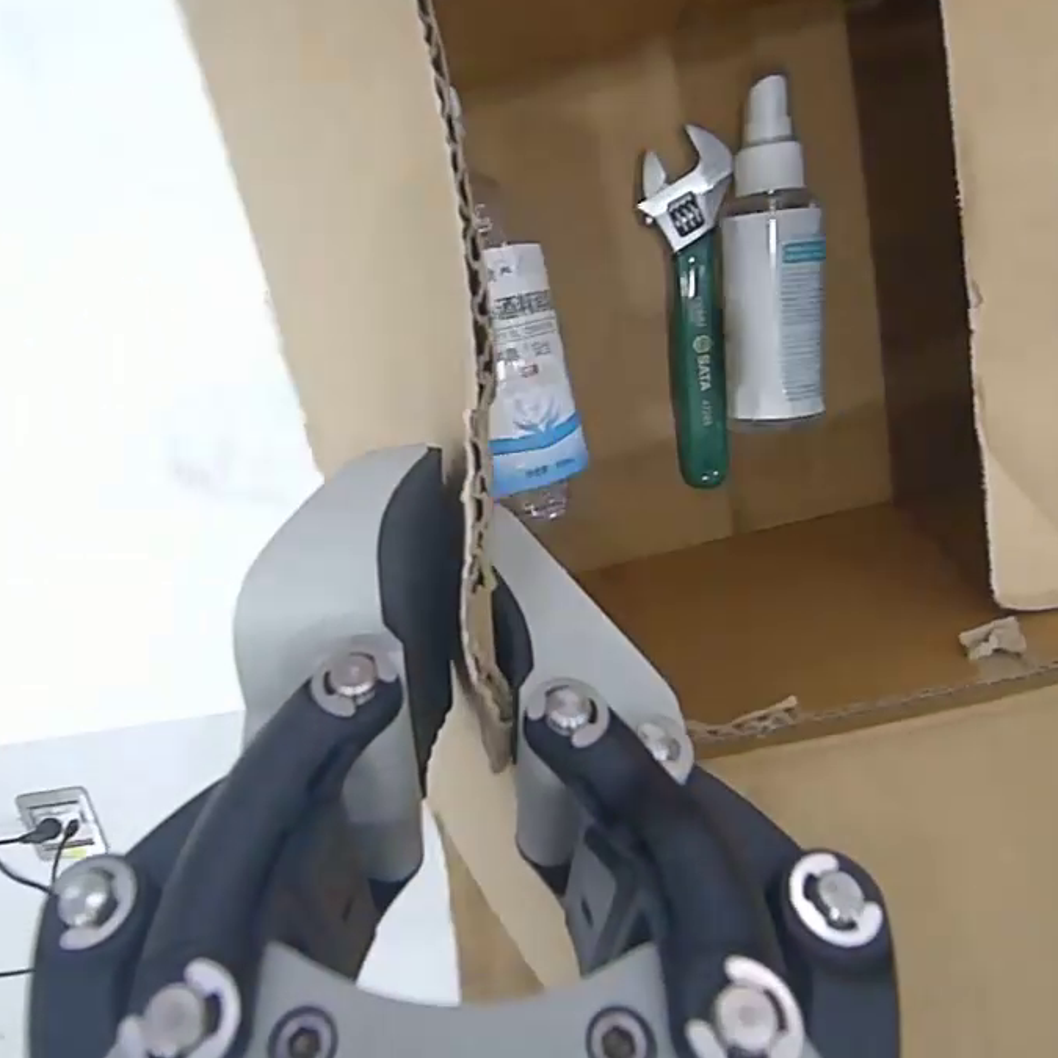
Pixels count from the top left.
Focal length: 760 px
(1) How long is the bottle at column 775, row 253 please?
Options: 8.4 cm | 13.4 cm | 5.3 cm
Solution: 13.4 cm
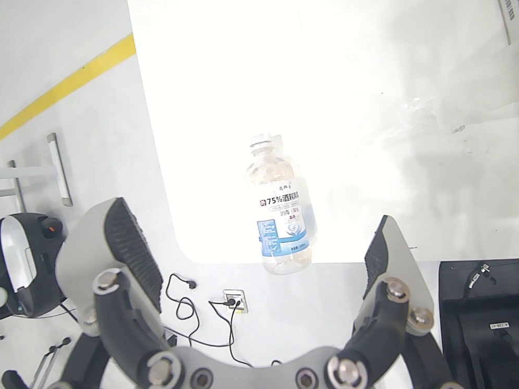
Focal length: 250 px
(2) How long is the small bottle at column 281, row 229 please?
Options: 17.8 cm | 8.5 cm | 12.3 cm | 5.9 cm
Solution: 17.8 cm
